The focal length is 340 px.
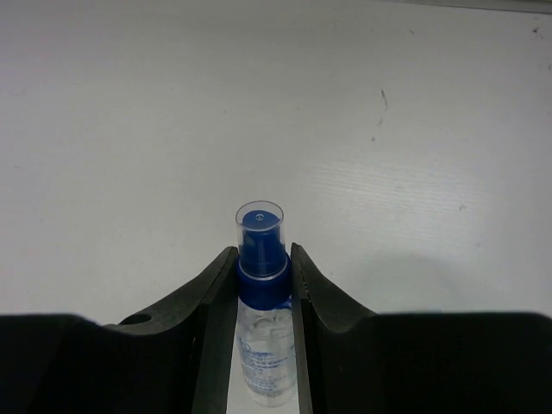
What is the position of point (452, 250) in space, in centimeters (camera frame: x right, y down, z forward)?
(17.9, 4.2, 34.8)

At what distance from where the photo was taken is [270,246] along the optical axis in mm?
121

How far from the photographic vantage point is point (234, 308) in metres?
0.120

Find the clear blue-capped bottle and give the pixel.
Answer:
(263,344)

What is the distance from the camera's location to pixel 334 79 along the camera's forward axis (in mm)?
388

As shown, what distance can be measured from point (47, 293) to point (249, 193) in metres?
0.269

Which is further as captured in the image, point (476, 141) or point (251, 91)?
point (251, 91)

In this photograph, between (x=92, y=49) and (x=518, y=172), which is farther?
(x=92, y=49)

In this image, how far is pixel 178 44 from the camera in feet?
1.379

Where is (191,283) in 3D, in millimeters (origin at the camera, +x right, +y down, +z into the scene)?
(-25, 22, 101)

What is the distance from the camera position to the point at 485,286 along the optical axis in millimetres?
339

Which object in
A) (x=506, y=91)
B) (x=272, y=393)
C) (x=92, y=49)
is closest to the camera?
(x=272, y=393)

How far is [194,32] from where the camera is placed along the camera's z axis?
42.0 cm

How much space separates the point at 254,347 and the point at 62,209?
1.223 ft

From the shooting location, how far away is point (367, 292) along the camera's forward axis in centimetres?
35.3

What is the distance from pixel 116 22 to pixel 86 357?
511 millimetres

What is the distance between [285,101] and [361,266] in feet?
0.666

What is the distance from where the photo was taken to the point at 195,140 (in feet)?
1.314
